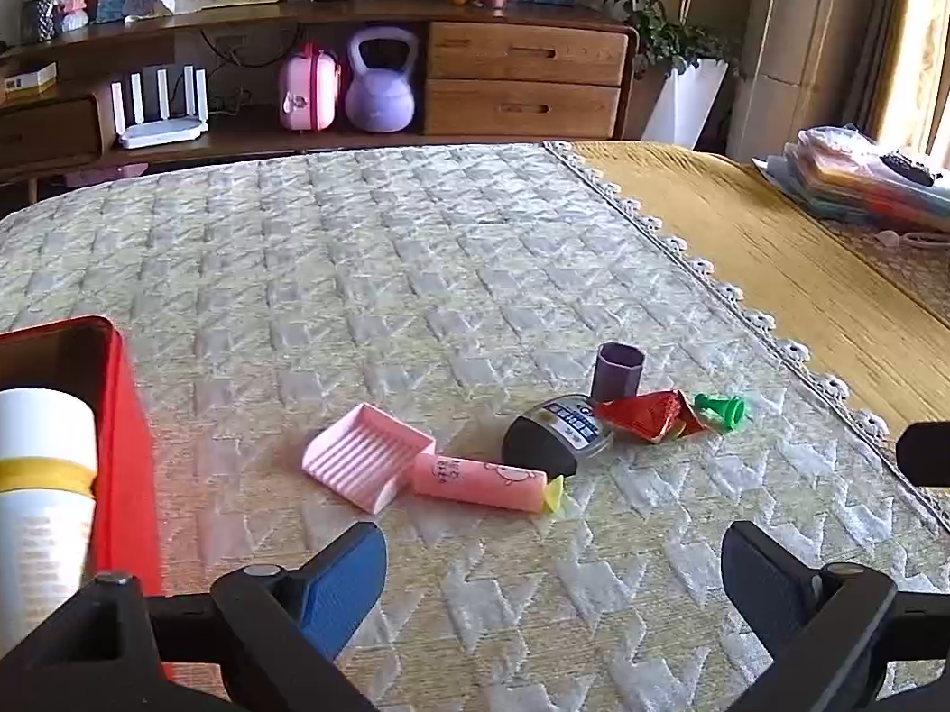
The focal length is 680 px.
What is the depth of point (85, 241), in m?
0.392
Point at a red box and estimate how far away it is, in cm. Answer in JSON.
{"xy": [83, 351], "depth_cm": 23.6}
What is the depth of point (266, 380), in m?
0.313
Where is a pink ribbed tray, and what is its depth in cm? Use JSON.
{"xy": [364, 456], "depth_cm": 27.8}
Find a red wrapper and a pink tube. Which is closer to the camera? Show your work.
Red wrapper: at (664, 415), depth ≈ 29.3 cm
Pink tube: at (464, 480), depth ≈ 26.2 cm
Compare the depths: 26.2 < 29.3
Closer: pink tube
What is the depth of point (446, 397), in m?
0.322
